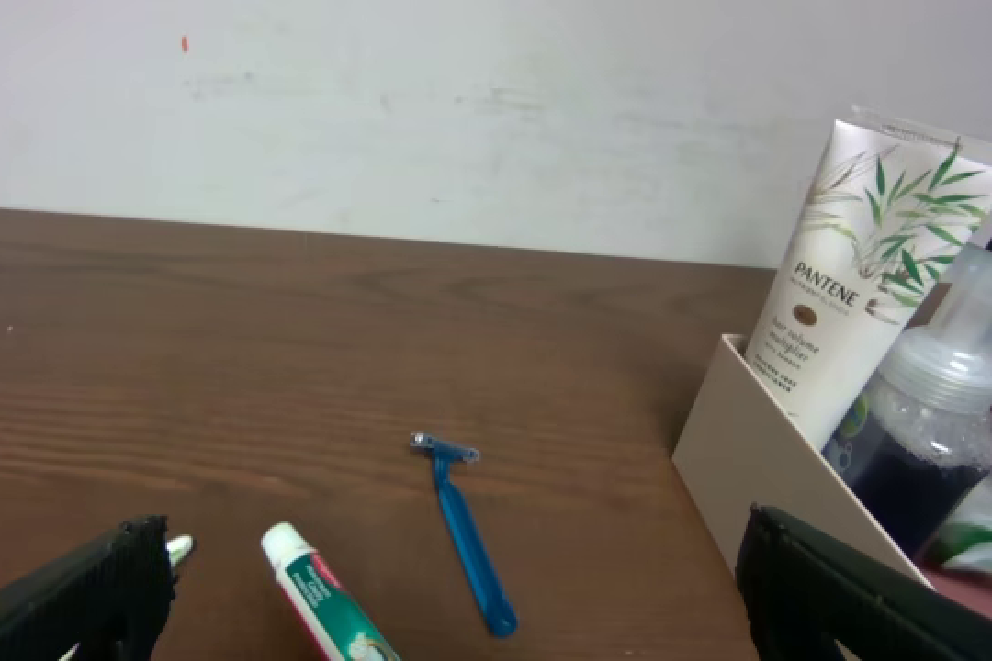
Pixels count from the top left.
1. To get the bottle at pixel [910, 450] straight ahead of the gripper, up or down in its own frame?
Down.
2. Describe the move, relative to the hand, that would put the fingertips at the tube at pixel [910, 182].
183 mm right, 23 mm up, 163 mm forward.
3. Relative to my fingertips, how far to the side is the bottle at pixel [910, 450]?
202 mm right.
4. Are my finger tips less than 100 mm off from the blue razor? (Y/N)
N.
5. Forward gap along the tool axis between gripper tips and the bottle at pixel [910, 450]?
137 mm.
